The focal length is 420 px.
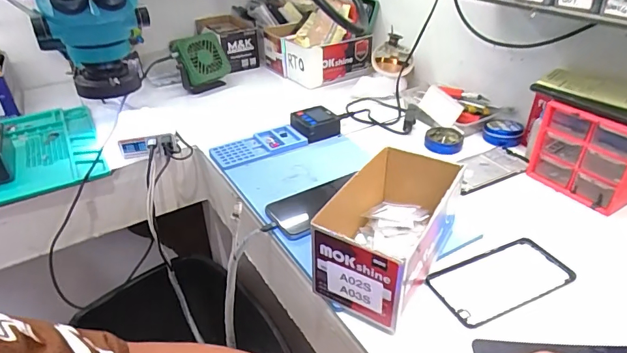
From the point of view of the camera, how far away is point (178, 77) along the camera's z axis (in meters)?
0.872

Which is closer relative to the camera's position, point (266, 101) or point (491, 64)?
point (491, 64)

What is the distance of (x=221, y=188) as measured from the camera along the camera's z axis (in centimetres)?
67.0

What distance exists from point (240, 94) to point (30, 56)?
0.406m

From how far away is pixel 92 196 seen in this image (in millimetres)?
646

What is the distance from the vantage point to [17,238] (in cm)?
62.9

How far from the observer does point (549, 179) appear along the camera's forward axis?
61.5 centimetres

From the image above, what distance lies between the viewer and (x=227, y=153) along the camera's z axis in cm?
67.2

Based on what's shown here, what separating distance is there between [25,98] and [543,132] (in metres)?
0.977

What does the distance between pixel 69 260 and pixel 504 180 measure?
105.4 centimetres

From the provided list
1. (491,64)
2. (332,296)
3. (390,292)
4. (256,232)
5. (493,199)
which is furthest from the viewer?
(491,64)

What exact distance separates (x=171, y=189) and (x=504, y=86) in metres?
0.609

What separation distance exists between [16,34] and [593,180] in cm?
99.1

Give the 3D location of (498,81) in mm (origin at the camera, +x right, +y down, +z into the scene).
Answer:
(329, -169, 748)

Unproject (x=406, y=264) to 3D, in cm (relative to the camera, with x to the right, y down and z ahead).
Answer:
(7.8, 7.4, 35.4)

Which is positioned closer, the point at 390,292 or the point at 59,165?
the point at 390,292

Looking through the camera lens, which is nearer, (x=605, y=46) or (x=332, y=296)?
(x=332, y=296)

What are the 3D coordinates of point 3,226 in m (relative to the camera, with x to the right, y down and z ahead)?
(-0.446, 0.073, 0.613)

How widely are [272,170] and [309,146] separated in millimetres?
92

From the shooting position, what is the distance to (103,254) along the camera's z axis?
3.720ft

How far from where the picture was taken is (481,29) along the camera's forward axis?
0.693 m

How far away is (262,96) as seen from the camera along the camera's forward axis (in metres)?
0.915

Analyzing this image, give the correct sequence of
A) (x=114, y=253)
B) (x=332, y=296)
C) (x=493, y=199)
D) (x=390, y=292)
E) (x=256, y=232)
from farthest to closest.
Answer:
(x=114, y=253) > (x=493, y=199) > (x=256, y=232) > (x=332, y=296) > (x=390, y=292)
